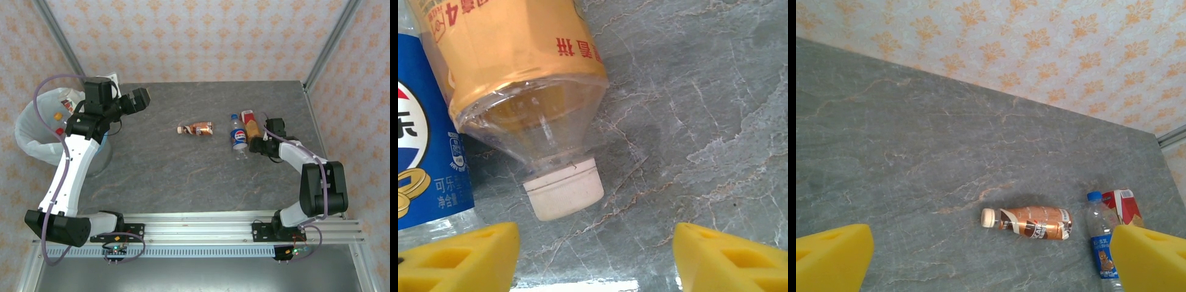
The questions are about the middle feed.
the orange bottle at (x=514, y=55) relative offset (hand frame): left 2 centimetres, up 7 centimetres, forward 1 centimetre
